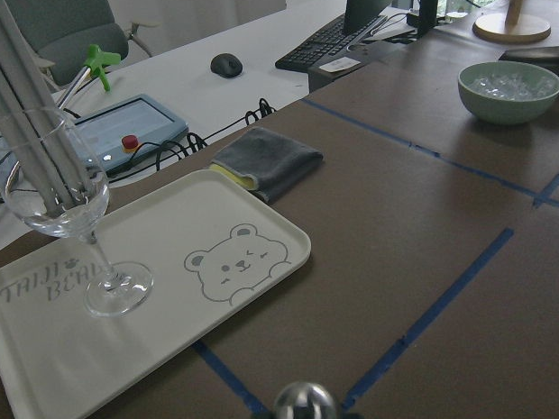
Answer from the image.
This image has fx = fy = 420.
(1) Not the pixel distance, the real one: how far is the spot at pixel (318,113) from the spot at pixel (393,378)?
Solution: 45.2cm
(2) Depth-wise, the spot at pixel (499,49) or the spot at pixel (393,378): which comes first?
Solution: the spot at pixel (393,378)
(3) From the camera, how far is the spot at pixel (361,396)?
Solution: 32.9cm
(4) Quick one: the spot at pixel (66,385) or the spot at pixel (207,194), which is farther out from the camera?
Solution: the spot at pixel (207,194)
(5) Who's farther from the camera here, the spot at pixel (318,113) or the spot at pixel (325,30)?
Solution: the spot at pixel (325,30)
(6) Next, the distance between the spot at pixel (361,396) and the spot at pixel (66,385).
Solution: 24.9cm
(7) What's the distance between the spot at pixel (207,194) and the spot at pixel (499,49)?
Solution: 65.2cm
